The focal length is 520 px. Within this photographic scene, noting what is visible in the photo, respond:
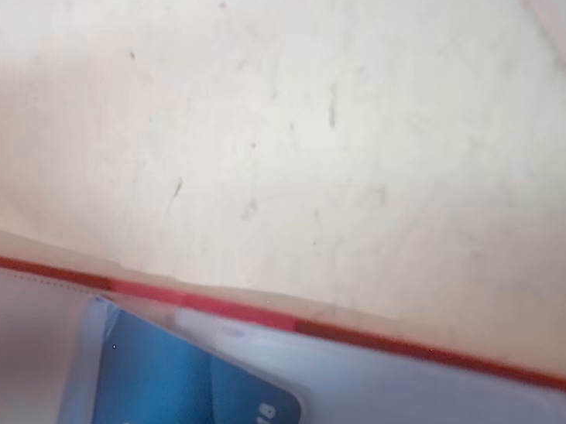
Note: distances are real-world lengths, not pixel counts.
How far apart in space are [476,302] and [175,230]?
2.23 inches

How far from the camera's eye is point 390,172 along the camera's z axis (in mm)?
95

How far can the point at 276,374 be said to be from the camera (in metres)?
0.092

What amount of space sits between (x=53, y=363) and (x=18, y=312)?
0.052ft

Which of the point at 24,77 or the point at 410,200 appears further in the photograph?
the point at 24,77

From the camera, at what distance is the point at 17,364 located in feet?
0.370

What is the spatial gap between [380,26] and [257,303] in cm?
4.9

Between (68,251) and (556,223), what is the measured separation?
9.6 centimetres

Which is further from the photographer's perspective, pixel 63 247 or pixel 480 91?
pixel 63 247

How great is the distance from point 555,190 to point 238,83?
5.5 cm

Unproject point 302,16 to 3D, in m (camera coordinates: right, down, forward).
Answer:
(0.002, -0.032, 0.103)

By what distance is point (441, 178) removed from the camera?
0.093m

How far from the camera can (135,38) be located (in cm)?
11.7

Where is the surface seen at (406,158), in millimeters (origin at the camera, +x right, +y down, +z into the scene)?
(19, -7, 95)

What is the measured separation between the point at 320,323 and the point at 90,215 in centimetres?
5.9

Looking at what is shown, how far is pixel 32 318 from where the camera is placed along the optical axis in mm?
113

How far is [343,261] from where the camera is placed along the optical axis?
9.6 cm

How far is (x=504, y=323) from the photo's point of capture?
0.287 ft

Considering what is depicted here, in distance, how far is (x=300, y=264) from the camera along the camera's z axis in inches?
3.90

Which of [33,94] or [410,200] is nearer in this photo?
[410,200]

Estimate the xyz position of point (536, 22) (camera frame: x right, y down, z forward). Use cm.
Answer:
(3.5, -2.4, 9.1)
